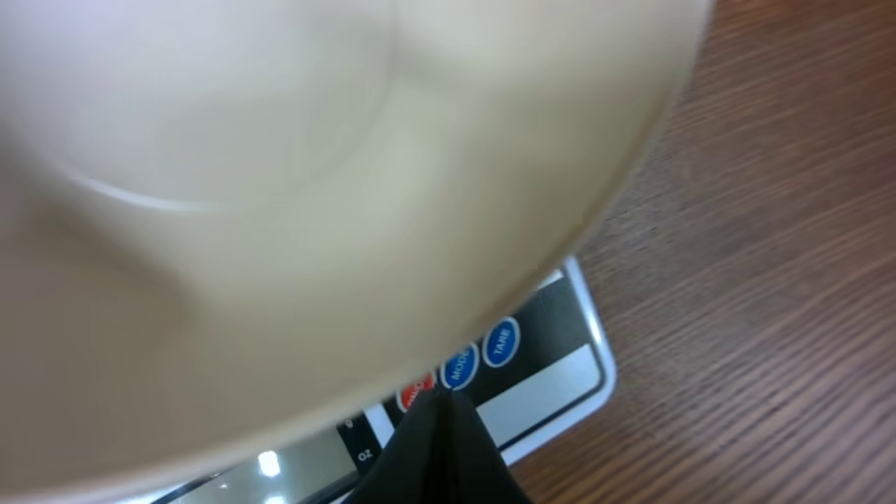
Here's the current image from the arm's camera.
> Within 20 millimeters, is the end effector aimed at the scale located at x=534, y=371?
No
> How far should the end effector advance along its axis to be level with the scale located at x=534, y=371?
Roughly 40 millimeters
